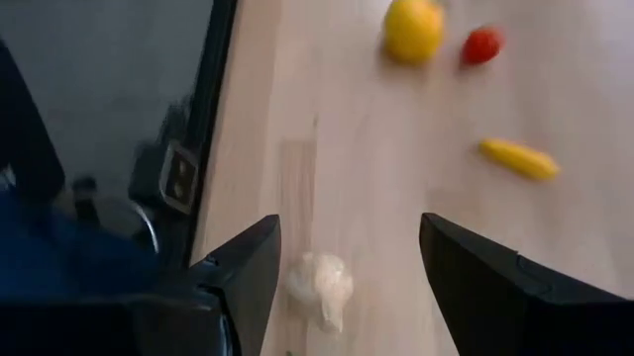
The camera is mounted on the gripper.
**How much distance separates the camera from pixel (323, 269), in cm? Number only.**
24.8

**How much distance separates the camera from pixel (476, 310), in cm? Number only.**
7.7

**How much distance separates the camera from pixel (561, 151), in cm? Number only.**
29.6

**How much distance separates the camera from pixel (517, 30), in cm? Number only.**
35.3

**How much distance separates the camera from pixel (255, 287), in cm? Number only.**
8.9

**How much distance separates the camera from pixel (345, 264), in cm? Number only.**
25.8

